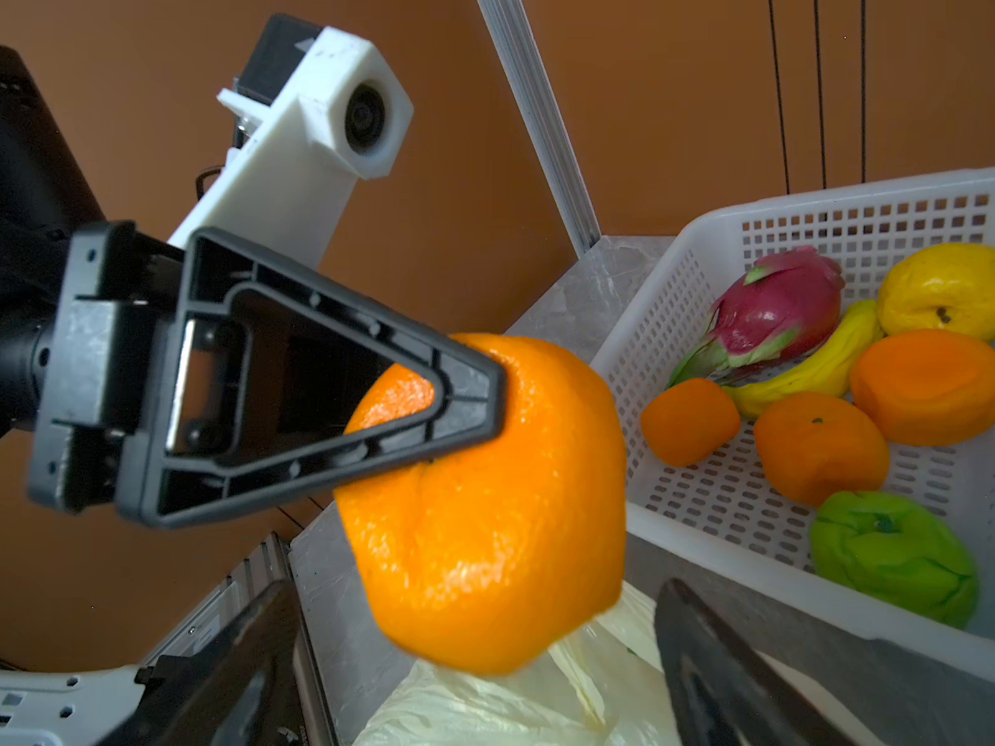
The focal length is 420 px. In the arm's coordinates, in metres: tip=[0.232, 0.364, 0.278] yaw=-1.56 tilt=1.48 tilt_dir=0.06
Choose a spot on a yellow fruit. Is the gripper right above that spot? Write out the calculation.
Yellow fruit: pixel (951, 291)
Going straight down, the gripper lands at: (470, 600)
Error right in the picture ≈ 0.284 m
Error up in the picture ≈ 0.217 m
Picture right, in the arm's axes = (cos(yaw), sin(yaw)) = (cos(-1.56), sin(-1.56)) = (0.011, -1.000)
Picture up, in the arm's axes = (-sin(yaw), cos(yaw)) = (1.000, 0.011)
Move = error right × picture right + error up × picture up = 0.284 × (0.011, -1.000) + 0.217 × (1.000, 0.011) = (0.220, -0.282) m
New position = tip + move = (0.232, 0.364) + (0.220, -0.282) = (0.452, 0.082) m
Length of the move = √(0.220² + (-0.282)²) = 0.358 m
Lined up (within 0.02 m)? 0.358 ≥ 0.02, so no
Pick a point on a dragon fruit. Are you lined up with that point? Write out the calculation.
Dragon fruit: pixel (777, 309)
Going straight down, the gripper lands at: (470, 600)
Error right in the picture ≈ 0.196 m
Error up in the picture ≈ 0.260 m
Picture right, in the arm's axes = (cos(yaw), sin(yaw)) = (cos(-1.56), sin(-1.56)) = (0.011, -1.000)
Picture up, in the arm's axes = (-sin(yaw), cos(yaw)) = (1.000, 0.011)
Move = error right × picture right + error up × picture up = 0.196 × (0.011, -1.000) + 0.260 × (1.000, 0.011) = (0.262, -0.193) m
New position = tip + move = (0.232, 0.364) + (0.262, -0.193) = (0.494, 0.171) m
Length of the move = √(0.262² + (-0.193)²) = 0.325 m
Lined up (within 0.02 m)? 0.325 ≥ 0.02, so no
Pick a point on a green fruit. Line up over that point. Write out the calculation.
Green fruit: pixel (893, 555)
Going straight down, the gripper lands at: (470, 600)
Error right in the picture ≈ 0.142 m
Error up in the picture ≈ 0.074 m
Picture right, in the arm's axes = (cos(yaw), sin(yaw)) = (cos(-1.56), sin(-1.56)) = (0.011, -1.000)
Picture up, in the arm's axes = (-sin(yaw), cos(yaw)) = (1.000, 0.011)
Move = error right × picture right + error up × picture up = 0.142 × (0.011, -1.000) + 0.074 × (1.000, 0.011) = (0.076, -0.141) m
New position = tip + move = (0.232, 0.364) + (0.076, -0.141) = (0.308, 0.223) m
Length of the move = √(0.076² + (-0.141)²) = 0.160 m
Lined up before the move (within 0.02 m)? 0.160 ≥ 0.02, so no
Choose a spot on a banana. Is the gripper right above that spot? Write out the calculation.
Banana: pixel (816, 368)
Going straight down, the gripper lands at: (470, 600)
Error right in the picture ≈ 0.199 m
Error up in the picture ≈ 0.224 m
Picture right, in the arm's axes = (cos(yaw), sin(yaw)) = (cos(-1.56), sin(-1.56)) = (0.011, -1.000)
Picture up, in the arm's axes = (-sin(yaw), cos(yaw)) = (1.000, 0.011)
Move = error right × picture right + error up × picture up = 0.199 × (0.011, -1.000) + 0.224 × (1.000, 0.011) = (0.226, -0.197) m
New position = tip + move = (0.232, 0.364) + (0.226, -0.197) = (0.458, 0.167) m
Length of the move = √(0.226² + (-0.197)²) = 0.300 m
Lined up (within 0.02 m)? 0.300 ≥ 0.02, so no
